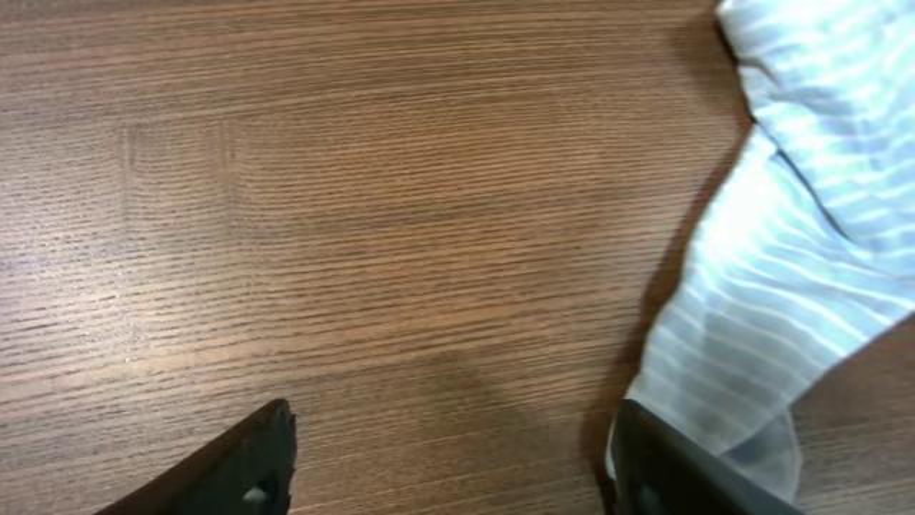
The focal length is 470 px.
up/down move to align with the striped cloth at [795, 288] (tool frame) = down 1.2 inches
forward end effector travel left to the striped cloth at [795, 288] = 4.2 inches
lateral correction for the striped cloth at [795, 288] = right 5.9 inches
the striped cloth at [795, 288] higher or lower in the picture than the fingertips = higher
